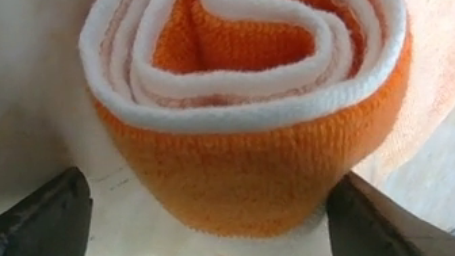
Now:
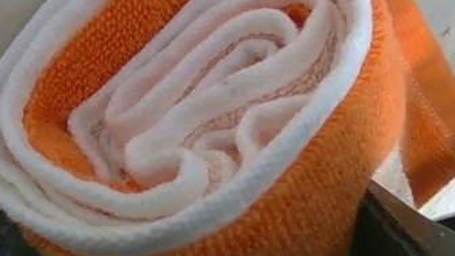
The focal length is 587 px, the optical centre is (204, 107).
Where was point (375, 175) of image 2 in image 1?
moved
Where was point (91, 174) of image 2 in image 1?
moved
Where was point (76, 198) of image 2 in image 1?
moved
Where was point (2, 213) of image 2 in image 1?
on the gripper
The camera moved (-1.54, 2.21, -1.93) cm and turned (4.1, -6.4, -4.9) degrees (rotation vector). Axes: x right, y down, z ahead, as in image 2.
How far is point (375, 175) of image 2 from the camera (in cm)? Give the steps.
Match in image 1: it moved, so can't triangulate
Depth by eye ≈ 13.0 cm
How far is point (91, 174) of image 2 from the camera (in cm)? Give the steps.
Match in image 1: it moved, so can't triangulate
Depth by eye ≈ 11.4 cm
